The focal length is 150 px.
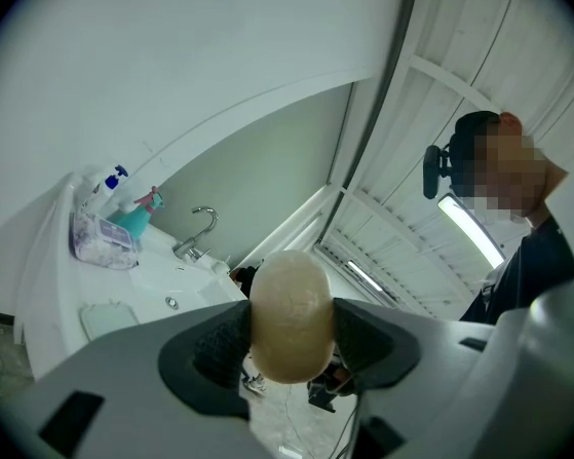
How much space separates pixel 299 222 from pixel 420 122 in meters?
1.772

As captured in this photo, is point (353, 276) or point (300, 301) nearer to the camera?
point (300, 301)

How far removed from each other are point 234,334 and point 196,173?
816mm

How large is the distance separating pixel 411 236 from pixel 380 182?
0.967 meters

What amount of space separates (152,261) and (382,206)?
8.668ft

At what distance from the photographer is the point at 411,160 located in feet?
4.436

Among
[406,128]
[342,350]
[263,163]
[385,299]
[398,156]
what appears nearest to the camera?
[342,350]

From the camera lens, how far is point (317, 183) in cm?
198.6

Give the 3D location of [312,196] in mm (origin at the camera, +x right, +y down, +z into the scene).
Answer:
(368, -474, 2175)

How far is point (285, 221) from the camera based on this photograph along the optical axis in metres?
2.044

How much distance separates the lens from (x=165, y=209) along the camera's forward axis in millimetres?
680

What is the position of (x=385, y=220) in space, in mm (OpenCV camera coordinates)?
(1485, -134, 2091)

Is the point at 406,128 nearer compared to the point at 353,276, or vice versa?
the point at 406,128

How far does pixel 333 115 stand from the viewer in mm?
1132

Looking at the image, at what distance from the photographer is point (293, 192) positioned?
164.8 cm

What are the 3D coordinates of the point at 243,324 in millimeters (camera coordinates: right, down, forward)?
(-26, 57, 83)

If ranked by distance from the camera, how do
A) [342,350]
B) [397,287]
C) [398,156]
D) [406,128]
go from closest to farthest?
[342,350] < [406,128] < [398,156] < [397,287]

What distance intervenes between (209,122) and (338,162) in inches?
69.56

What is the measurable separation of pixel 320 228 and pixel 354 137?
8.009 ft

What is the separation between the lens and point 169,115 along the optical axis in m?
0.304

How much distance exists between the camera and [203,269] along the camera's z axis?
780 millimetres

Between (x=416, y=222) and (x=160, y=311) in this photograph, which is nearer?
(x=160, y=311)

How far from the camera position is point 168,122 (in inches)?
12.47
